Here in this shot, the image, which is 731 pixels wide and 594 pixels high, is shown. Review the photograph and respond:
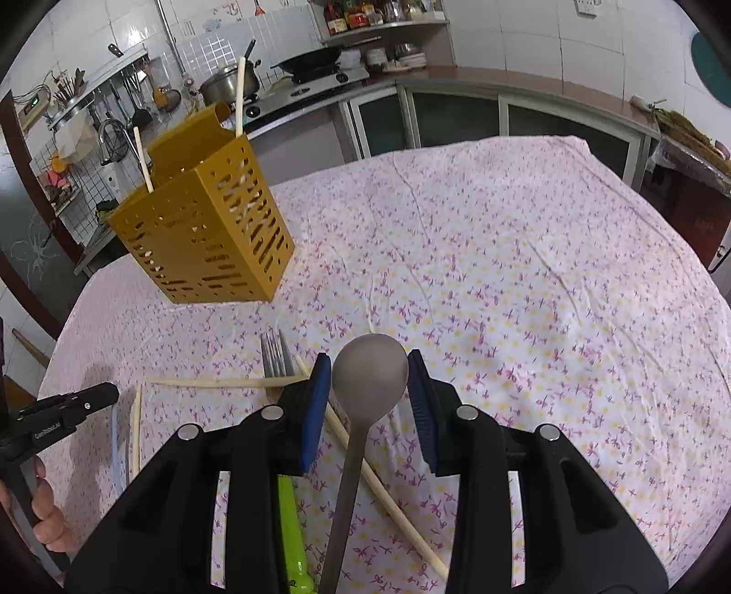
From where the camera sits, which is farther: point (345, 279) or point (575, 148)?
point (575, 148)

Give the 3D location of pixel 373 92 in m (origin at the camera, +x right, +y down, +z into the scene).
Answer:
(0.034, -0.868, 1.010)

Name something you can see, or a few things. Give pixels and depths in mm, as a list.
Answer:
- grey metal spoon (369,365): 114 mm
- steel fork (275,358): 196 mm

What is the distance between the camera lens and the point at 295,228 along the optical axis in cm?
30.3

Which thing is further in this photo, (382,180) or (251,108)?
(251,108)

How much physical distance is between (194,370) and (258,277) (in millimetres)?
100

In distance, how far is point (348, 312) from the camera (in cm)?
20.9

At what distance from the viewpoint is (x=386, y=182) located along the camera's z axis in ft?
1.057

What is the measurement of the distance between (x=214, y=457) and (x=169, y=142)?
11.04 inches

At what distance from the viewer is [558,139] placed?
1.086 ft

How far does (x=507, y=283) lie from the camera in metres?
0.189

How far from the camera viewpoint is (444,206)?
266 millimetres

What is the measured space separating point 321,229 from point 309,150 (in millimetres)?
958

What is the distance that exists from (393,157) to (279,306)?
267 mm

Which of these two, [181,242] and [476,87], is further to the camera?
[476,87]

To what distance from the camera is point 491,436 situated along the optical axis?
0.066 m

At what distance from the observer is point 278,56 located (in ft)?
3.630

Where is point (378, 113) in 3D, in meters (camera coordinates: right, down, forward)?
(0.062, -0.805, 1.100)
